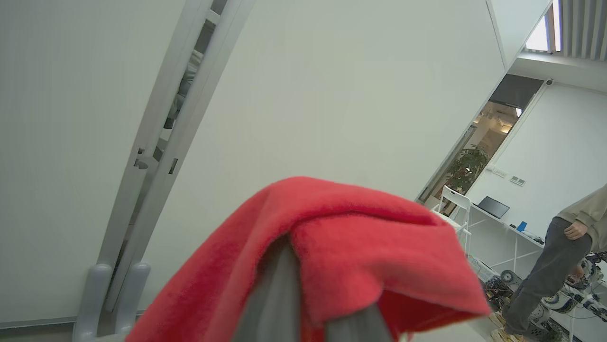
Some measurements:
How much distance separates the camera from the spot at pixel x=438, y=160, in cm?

approx. 101.4 cm

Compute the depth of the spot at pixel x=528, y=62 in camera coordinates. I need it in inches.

approx. 112.3 in

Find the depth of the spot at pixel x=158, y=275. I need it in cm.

approx. 54.1 cm

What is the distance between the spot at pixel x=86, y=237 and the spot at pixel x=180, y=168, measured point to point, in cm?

approx. 21.5 cm

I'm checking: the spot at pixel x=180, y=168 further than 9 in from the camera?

yep

